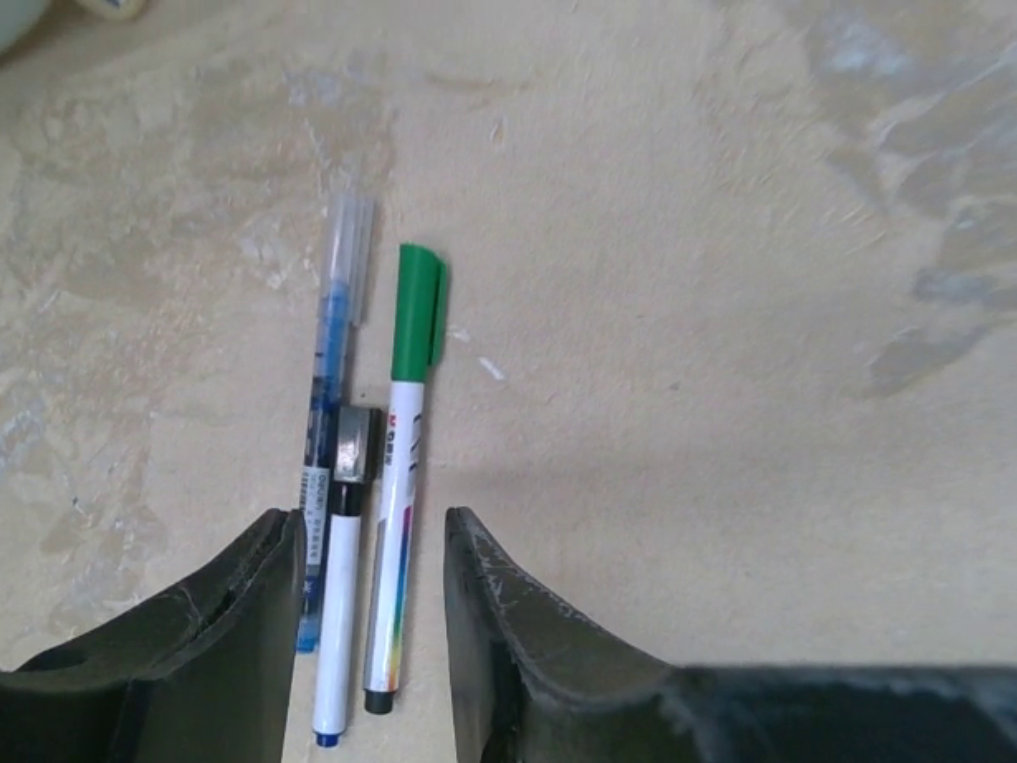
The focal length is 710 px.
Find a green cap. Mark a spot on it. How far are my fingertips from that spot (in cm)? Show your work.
Where the fingertips would meet: pixel (374, 520), depth ≈ 14.8 cm
Green cap: pixel (422, 293), depth ≈ 21.5 cm
Forward = object depth − fingertip depth = 21.5 − 14.8 = 6.7 cm
Right of the fingertips ≈ 1.1 cm
Down from the fingertips ≈ -5.7 cm
Total distance = √(forward² + right² + down²) = √(6.7² + 1.1² + (-5.7)²) = 8.9 cm
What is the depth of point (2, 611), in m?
0.249
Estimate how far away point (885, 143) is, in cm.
19.9
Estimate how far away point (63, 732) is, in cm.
4.5
